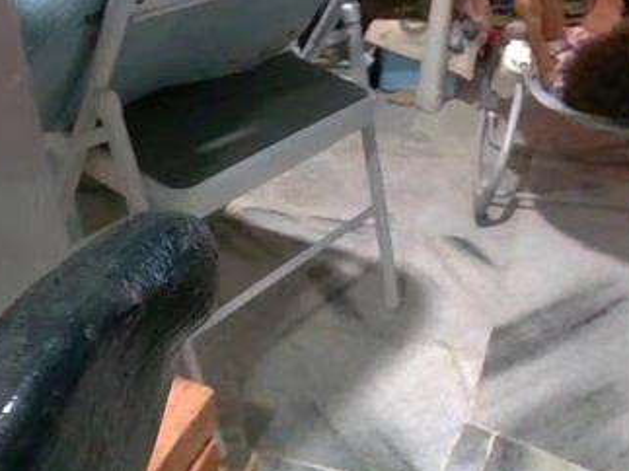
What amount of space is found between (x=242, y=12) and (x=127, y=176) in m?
0.236

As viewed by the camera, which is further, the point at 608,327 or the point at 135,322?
the point at 608,327

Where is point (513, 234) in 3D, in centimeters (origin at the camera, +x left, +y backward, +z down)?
(-36.0, -139.5, -0.1)

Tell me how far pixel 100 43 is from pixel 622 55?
0.800 m

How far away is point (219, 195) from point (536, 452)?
53.4 cm

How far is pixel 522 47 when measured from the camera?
1420mm

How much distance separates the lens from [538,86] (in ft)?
4.342

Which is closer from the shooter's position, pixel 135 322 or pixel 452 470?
pixel 135 322

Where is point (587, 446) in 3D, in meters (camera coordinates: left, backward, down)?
(-0.364, -1.023, 0.283)

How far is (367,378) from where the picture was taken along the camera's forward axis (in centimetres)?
112.4

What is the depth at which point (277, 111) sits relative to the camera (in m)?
0.990

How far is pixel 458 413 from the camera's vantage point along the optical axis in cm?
107.0

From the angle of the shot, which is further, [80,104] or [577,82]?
[577,82]

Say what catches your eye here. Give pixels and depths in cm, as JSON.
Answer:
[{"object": "folding chair", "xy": [222, 22], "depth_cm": 90.2}]

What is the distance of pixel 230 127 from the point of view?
95.1cm

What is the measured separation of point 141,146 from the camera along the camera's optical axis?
0.896 meters

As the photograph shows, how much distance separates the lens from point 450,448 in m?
1.027

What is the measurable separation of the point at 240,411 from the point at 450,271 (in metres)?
0.441
